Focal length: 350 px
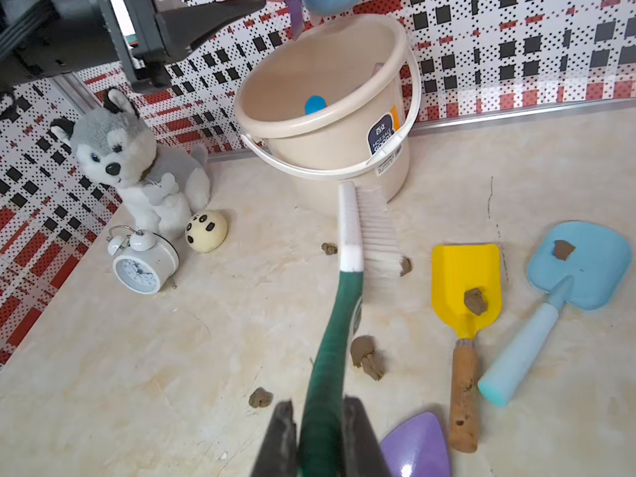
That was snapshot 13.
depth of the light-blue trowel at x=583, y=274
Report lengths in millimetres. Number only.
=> 347
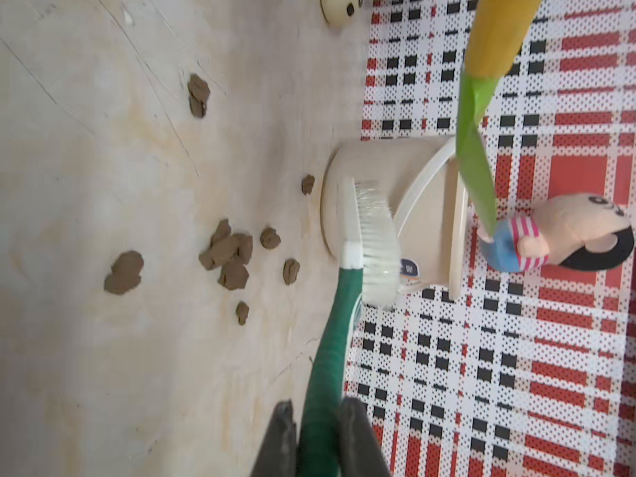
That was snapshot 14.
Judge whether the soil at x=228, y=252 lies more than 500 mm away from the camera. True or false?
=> false
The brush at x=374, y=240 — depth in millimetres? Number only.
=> 163
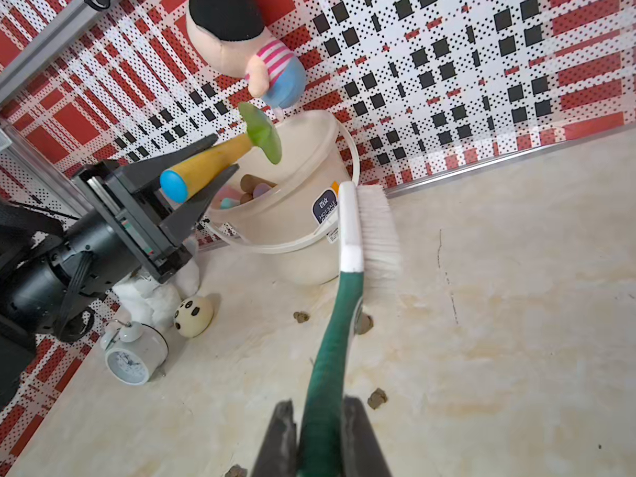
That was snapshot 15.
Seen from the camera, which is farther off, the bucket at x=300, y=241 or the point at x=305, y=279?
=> point at x=305, y=279
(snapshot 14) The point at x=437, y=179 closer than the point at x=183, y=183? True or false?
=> false
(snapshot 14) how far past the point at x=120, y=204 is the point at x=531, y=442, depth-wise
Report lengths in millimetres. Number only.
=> 356
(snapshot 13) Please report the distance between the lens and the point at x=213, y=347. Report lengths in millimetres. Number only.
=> 463
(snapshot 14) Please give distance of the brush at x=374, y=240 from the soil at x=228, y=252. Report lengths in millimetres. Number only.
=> 170
